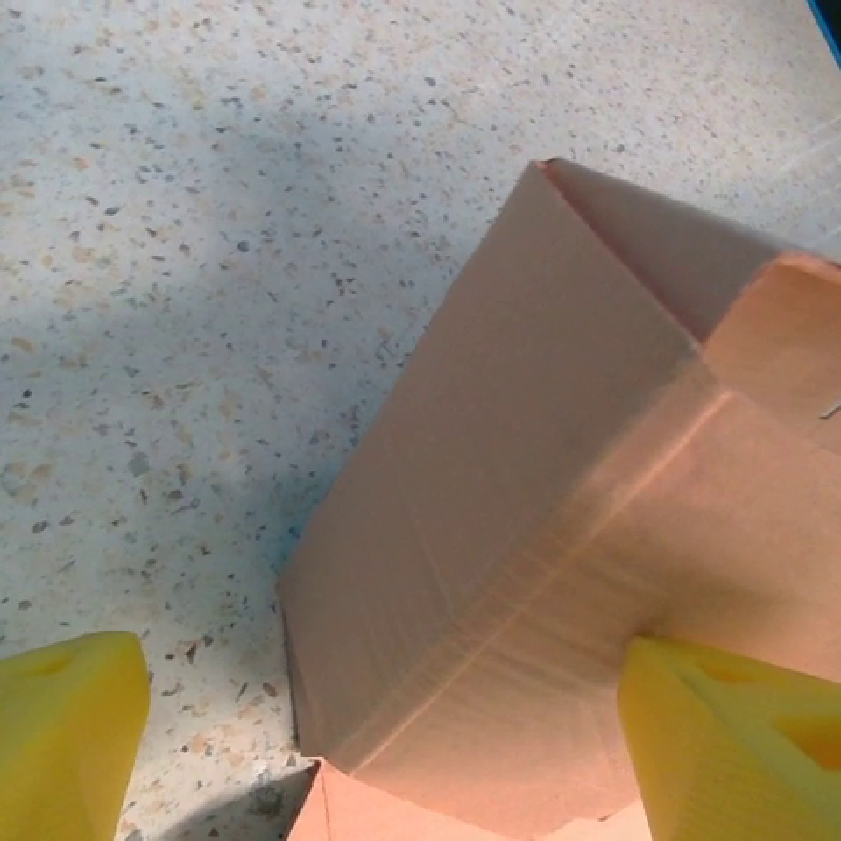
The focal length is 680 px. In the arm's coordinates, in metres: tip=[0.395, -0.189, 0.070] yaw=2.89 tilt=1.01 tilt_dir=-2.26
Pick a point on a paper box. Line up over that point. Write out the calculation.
Paper box: pixel (514, 526)
Spot straight below the gripper: (222, 681)
Gap right in the image ≈ 0.003 m
Gap up in the image ≈ 0.016 m
Image right, in the arm's axes = (cos(yaw), sin(yaw)) = (cos(2.89), sin(2.89)) = (-0.969, 0.249)
Image up, in the arm's axes = (-sin(yaw), cos(yaw)) = (-0.249, -0.969)
Move = gap right × image right + gap up × image up = 0.003 × (-0.969, 0.249) + 0.016 × (-0.249, -0.969) = (-0.007, -0.015) m
Target = tip + move = (0.395, -0.189) + (-0.007, -0.015) = (0.388, -0.204) m
Length of the move = √((-0.007)² + (-0.015)²) = 0.017 m
Already lined up (within 0.02 m)? 0.017 < 0.02, so yes
